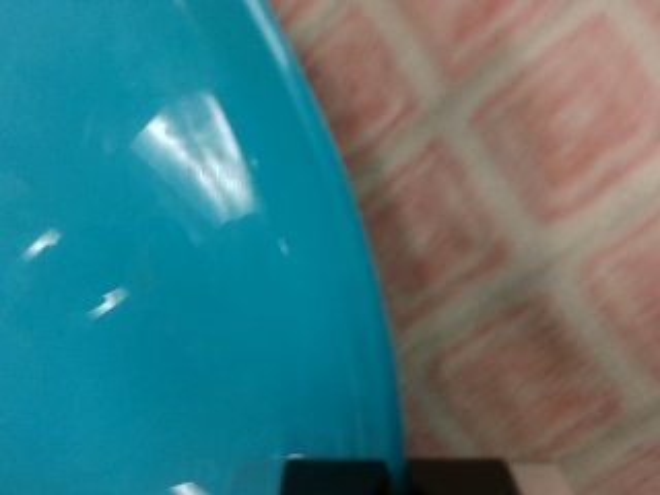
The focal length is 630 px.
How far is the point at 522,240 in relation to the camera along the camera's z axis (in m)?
0.08

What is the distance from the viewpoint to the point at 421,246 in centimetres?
8.7

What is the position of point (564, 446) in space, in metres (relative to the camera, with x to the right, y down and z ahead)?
(0.029, 0.026, 0.082)

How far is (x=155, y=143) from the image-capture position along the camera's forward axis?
9.5 cm

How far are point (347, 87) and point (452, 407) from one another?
47 millimetres

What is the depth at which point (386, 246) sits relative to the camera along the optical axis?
89 mm

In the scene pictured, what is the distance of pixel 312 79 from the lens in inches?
3.64

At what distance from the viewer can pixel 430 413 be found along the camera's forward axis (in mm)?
87

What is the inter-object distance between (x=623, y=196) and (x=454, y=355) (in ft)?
0.10

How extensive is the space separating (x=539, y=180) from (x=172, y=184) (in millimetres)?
52

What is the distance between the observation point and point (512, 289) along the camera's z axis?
82 millimetres

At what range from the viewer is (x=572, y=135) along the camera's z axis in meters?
0.08

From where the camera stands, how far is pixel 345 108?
9.1 cm

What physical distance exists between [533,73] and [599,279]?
0.03 m

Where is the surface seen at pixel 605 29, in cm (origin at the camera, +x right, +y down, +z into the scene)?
(3.2, -2.6, 7.8)

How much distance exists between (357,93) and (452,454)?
5.2 centimetres

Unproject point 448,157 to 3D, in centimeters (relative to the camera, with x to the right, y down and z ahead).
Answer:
(1.5, -1.2, 8.5)
